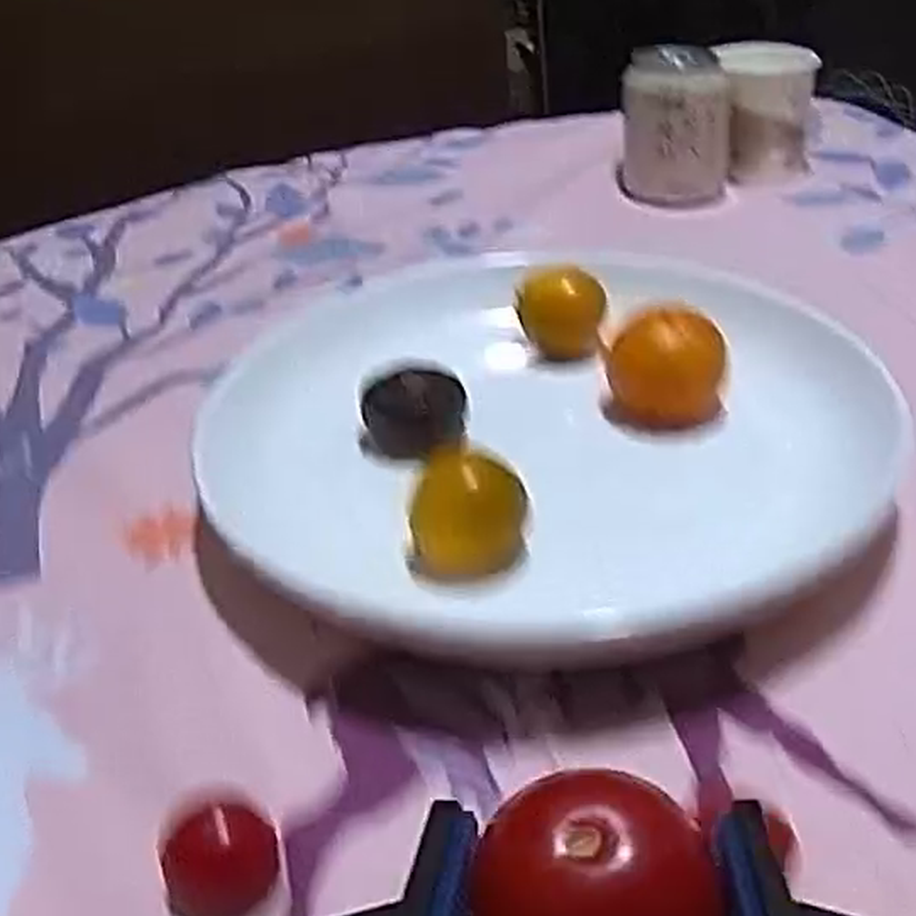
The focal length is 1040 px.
[request] Hit the white plate at column 657, row 537 sideways toward the nearest side edge of the frame. Which way is that, left or right?
[reply] Right
[request] Which way should the wrist camera pan, left or right, to bring the white plate at column 657, row 537 to the middle of the image?
[reply] Right
